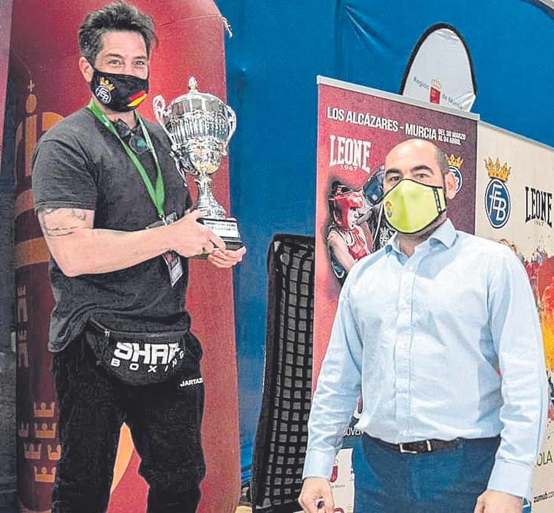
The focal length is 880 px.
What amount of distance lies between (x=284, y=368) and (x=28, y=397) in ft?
2.92

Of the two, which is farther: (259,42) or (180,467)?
(259,42)

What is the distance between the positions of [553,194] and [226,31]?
1.75m

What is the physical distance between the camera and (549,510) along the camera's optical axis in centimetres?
367

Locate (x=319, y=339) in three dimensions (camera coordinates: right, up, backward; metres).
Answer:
(0.13, -0.25, -2.67)

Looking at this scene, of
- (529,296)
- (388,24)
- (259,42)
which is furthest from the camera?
(388,24)

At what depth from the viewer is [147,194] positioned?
223cm

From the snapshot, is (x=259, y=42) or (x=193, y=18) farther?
(x=259, y=42)

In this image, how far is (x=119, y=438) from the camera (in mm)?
2193

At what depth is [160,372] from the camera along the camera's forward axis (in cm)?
224

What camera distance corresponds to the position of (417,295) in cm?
219

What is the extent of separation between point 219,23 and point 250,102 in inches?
18.3

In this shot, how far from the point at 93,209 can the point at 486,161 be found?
1.72m

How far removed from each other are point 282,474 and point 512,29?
9.04ft

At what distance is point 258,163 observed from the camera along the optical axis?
294cm

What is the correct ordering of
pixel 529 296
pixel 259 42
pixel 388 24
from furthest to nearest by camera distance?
pixel 388 24 > pixel 259 42 > pixel 529 296

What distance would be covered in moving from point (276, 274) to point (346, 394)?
2.40ft

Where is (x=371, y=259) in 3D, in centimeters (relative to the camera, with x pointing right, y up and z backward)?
(25, -1, -233)

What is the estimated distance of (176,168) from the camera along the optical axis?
2.32m

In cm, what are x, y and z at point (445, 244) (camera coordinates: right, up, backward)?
(43, 3, -223)

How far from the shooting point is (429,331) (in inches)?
85.3

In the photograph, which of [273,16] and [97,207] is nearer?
[97,207]

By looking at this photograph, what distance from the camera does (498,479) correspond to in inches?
76.4
